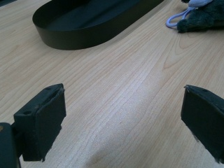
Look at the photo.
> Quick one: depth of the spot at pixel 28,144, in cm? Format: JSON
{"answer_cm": 6.4}
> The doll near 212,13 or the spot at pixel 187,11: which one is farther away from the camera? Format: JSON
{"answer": "spot at pixel 187,11"}
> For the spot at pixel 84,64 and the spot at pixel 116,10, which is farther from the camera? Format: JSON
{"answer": "spot at pixel 116,10"}
